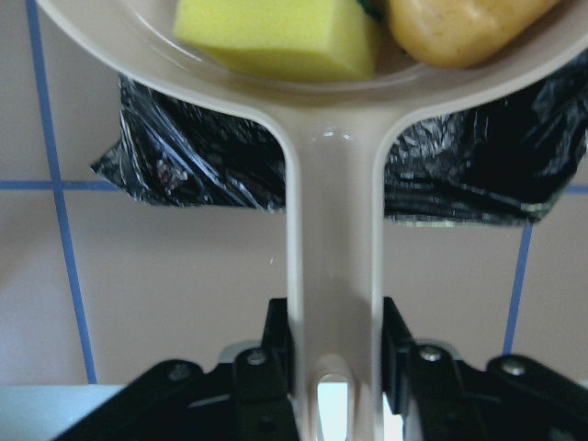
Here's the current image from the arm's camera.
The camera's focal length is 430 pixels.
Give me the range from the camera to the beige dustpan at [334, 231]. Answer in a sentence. From where the picture was taken, the beige dustpan at [334, 231] is about 13.6 cm away.
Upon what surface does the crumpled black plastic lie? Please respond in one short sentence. It lies on a pale surface divided into squares.
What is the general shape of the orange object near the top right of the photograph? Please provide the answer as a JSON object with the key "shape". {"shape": "rounded"}
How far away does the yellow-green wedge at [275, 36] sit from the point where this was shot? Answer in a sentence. From the viewpoint of this photo, the yellow-green wedge at [275, 36] is 14.9 cm away.
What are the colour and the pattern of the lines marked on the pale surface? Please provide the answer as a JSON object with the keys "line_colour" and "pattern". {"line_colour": "blue", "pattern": "grid"}
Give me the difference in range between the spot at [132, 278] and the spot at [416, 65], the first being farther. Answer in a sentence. Seen from the camera, the spot at [132, 278] lies further off than the spot at [416, 65] by about 29.1 cm.
